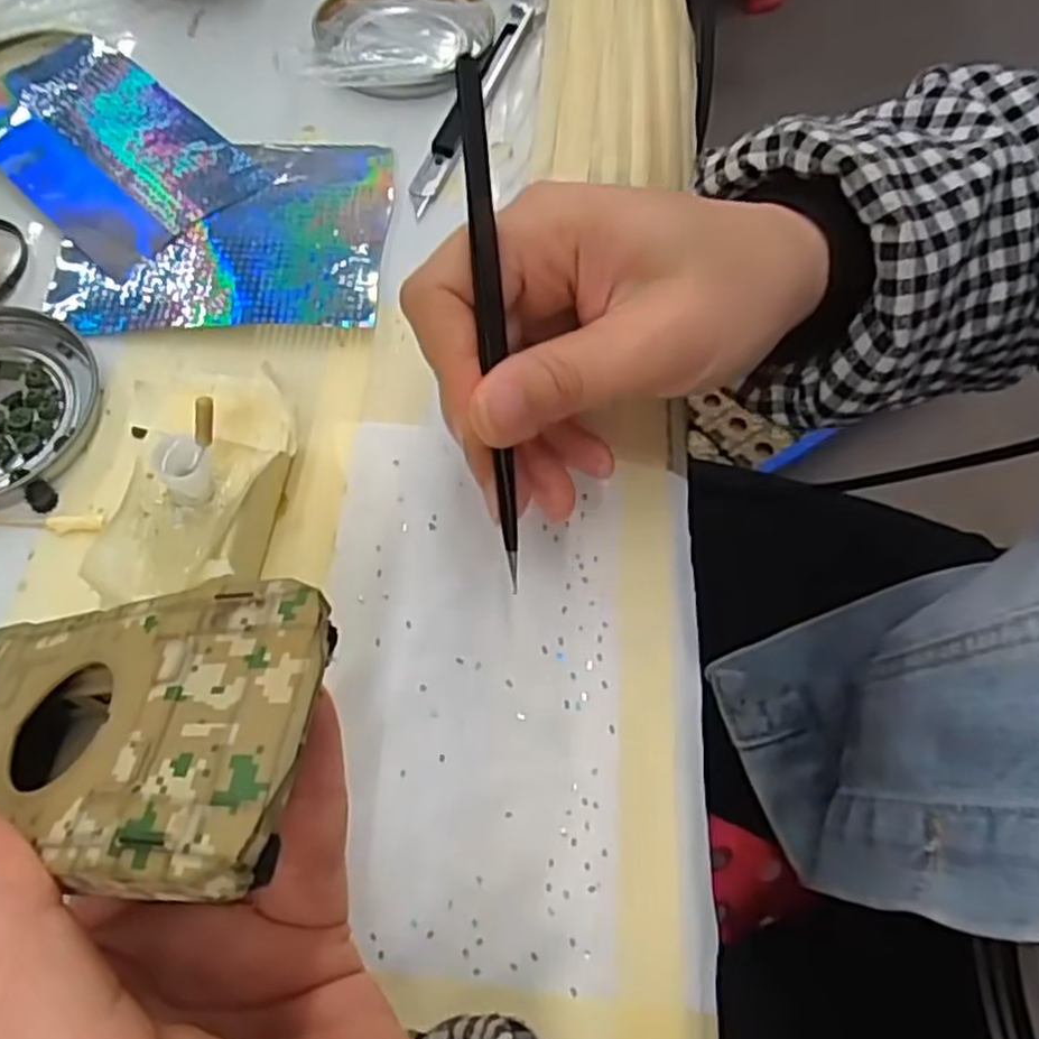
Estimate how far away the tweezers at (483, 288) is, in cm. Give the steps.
Edges: (466, 53), (515, 584)
True span across the line of sight ≈ 13.8 cm
Span in pixels = √((515 − 466)² + (584 − 53)²) = 533 px
Focal length ≈ 820 px
Depth = focal length × true span ÷ span in pixels = 820 × 13.8 ÷ 533 = 21.2 cm
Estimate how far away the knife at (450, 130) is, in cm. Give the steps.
Edges: (532, 3), (413, 213)
True span across the line of sight ≈ 10.2 cm
Span in pixels = √((532 − 413)² + (213 − 3)²) = 241 px
Depth = focal length × true span ÷ span in pixels = 820 × 10.2 ÷ 241 = 34.7 cm
